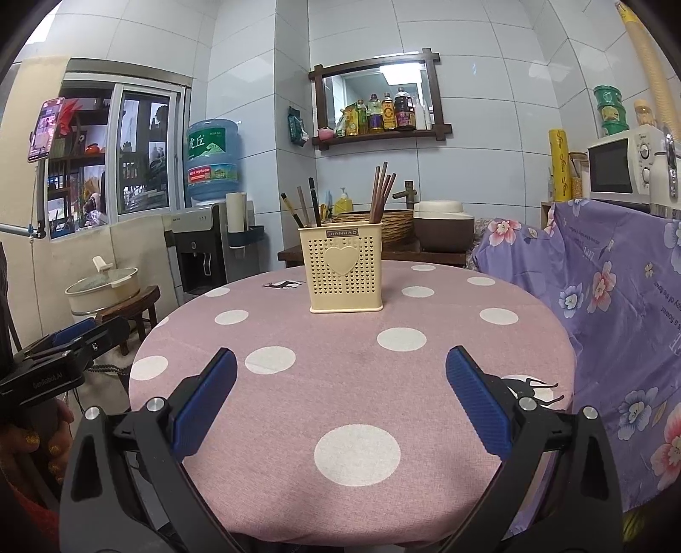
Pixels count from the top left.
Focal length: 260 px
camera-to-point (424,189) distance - 1292 millimetres
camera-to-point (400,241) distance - 1078 millimetres
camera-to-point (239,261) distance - 1152 millimetres
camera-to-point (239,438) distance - 196 millimetres
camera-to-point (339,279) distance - 456 millimetres
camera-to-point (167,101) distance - 947 millimetres
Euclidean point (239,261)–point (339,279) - 842 millimetres
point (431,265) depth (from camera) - 749 millimetres
